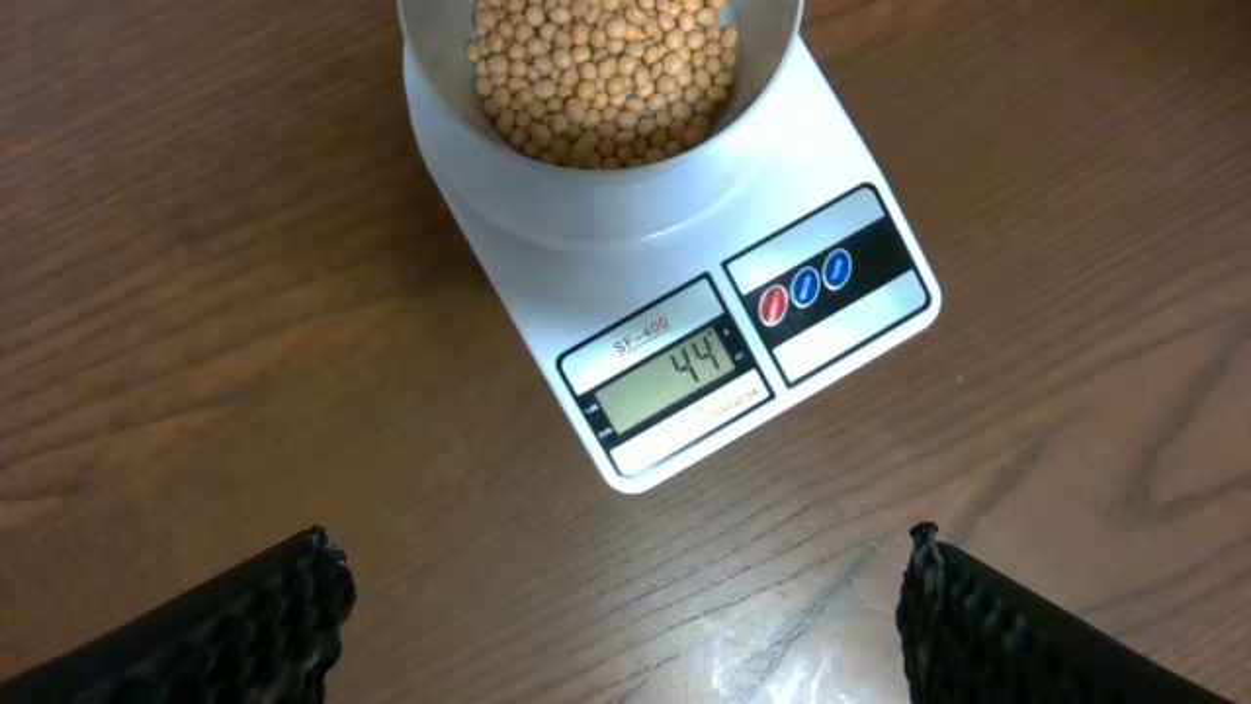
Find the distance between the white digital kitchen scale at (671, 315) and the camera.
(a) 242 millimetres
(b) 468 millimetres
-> (a)
